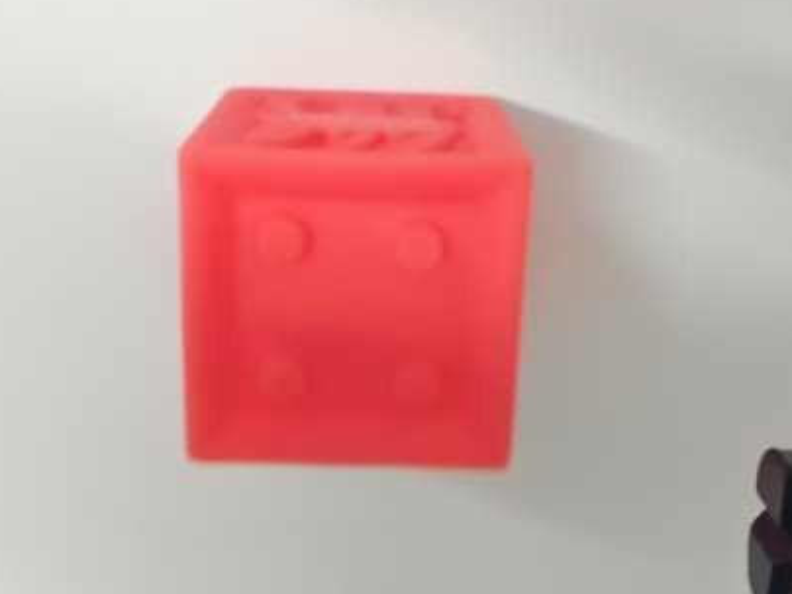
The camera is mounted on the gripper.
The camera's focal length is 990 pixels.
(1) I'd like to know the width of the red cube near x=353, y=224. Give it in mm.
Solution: 53 millimetres
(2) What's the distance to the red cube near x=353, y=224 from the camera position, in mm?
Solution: 154 millimetres
